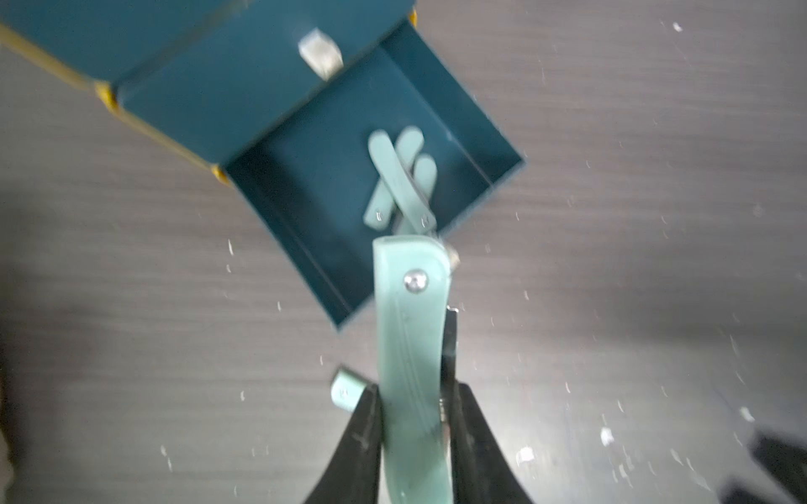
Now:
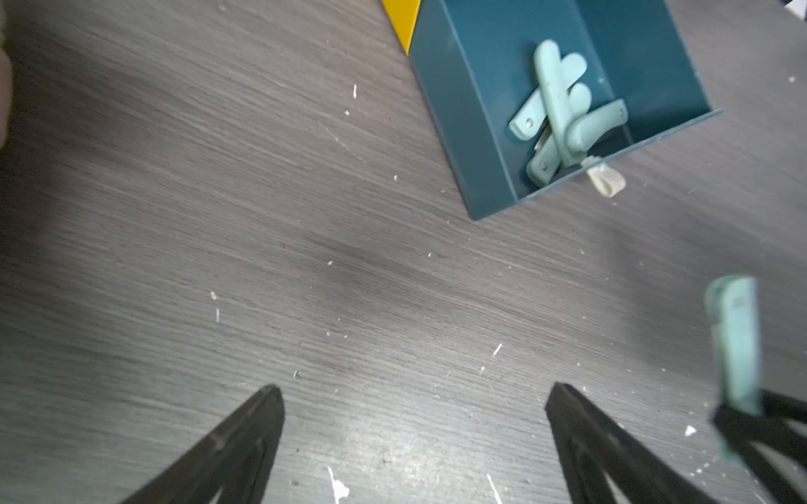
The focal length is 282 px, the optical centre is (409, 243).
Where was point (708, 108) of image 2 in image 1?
[518, 156]
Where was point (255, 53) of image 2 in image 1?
[147, 252]
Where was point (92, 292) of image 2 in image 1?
[83, 476]
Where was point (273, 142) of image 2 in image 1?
[177, 317]
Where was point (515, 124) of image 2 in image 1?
[366, 219]
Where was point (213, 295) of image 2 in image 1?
[163, 452]
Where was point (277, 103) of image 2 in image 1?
[173, 285]
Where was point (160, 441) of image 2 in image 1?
out of view
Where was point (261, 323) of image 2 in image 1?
[200, 460]
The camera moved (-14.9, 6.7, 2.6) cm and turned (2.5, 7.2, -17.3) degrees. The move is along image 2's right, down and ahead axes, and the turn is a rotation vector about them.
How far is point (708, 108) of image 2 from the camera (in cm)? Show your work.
In image 1: (518, 156)
Lens distortion: small, but non-square pixels can throw off triangulation
Depth ≈ 20.9 cm
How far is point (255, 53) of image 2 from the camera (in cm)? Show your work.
In image 1: (147, 252)
Lens distortion: small, but non-square pixels can throw off triangulation
Depth ≈ 19.5 cm
